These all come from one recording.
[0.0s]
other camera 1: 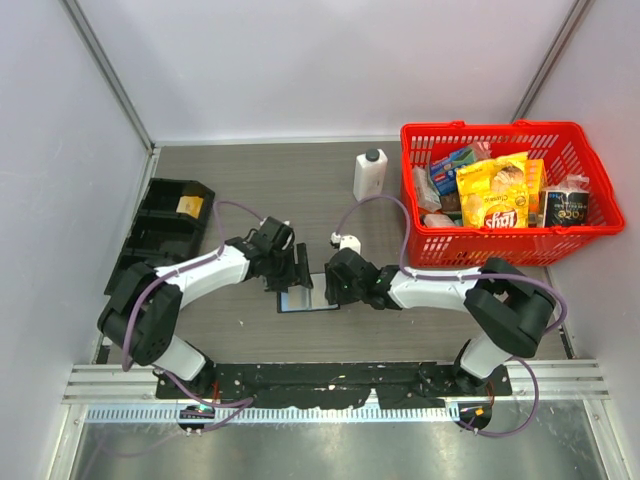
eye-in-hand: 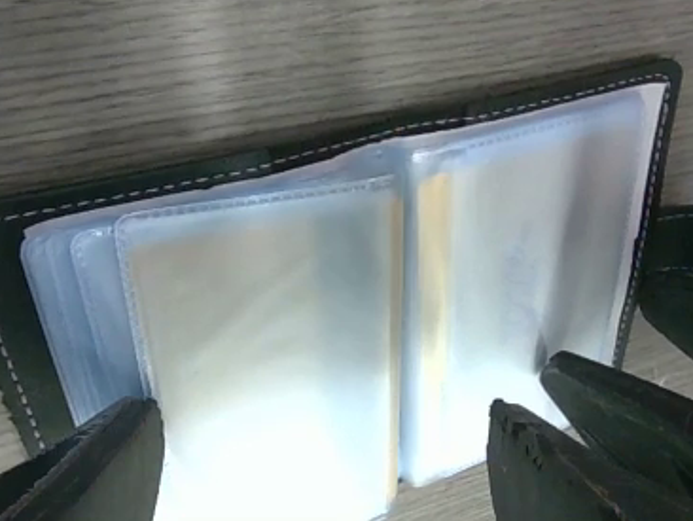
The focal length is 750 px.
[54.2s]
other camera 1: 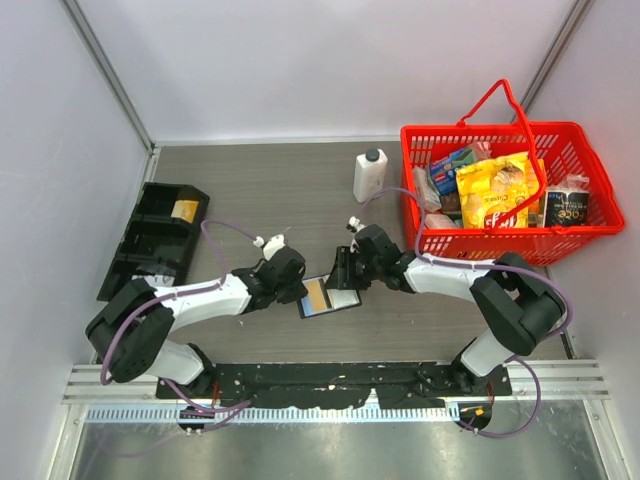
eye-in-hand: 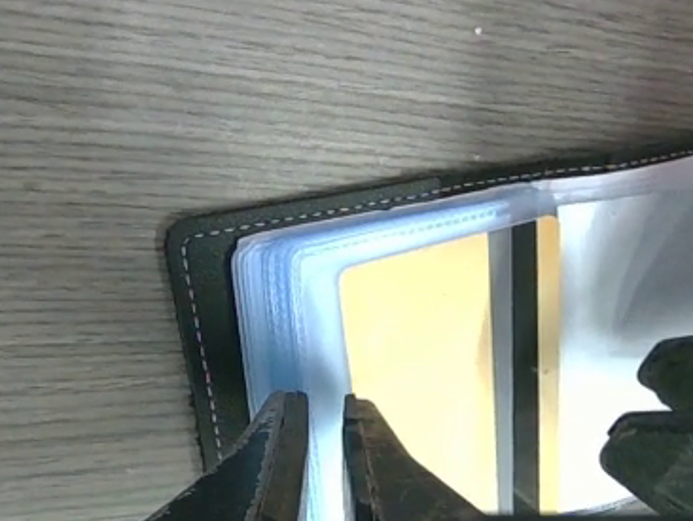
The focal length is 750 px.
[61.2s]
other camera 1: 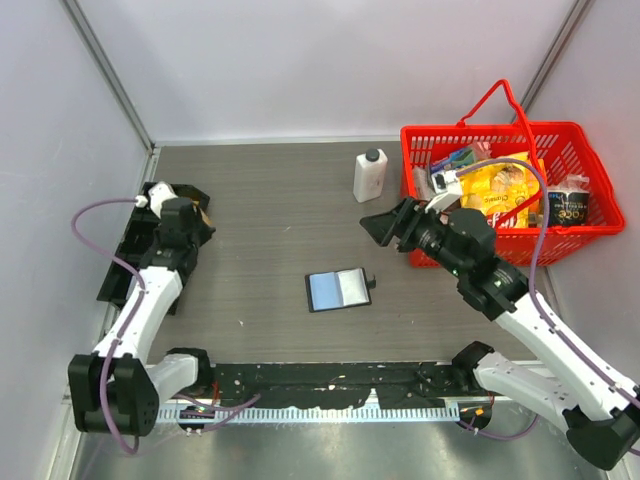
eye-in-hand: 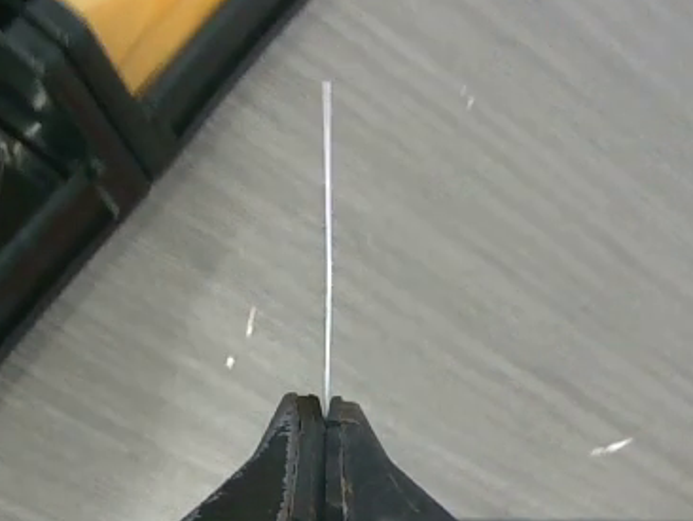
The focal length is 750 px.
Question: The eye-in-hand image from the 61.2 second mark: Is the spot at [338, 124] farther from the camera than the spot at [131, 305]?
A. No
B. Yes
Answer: B.

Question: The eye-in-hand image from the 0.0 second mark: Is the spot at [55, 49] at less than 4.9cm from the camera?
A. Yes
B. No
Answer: B.

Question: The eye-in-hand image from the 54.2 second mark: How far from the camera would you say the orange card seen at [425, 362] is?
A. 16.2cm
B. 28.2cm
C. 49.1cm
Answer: A.

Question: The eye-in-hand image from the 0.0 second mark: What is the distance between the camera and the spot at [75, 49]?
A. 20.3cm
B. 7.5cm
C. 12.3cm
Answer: C.

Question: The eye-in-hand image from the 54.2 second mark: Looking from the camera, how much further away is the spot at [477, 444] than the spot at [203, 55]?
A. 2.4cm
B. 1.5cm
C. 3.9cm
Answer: C.

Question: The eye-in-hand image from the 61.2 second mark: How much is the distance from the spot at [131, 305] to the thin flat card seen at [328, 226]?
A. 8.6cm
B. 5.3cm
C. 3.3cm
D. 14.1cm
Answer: A.

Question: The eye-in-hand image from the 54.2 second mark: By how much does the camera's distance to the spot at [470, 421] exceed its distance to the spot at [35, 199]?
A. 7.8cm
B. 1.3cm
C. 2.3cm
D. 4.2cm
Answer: D.

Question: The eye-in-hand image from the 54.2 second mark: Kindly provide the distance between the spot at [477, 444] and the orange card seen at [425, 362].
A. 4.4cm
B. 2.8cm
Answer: B.

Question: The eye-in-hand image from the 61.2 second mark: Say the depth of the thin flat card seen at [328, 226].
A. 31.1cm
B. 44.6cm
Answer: A.

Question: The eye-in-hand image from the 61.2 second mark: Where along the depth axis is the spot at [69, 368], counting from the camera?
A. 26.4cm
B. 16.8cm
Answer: A.

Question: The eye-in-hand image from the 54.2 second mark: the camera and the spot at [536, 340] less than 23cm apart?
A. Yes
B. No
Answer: A.

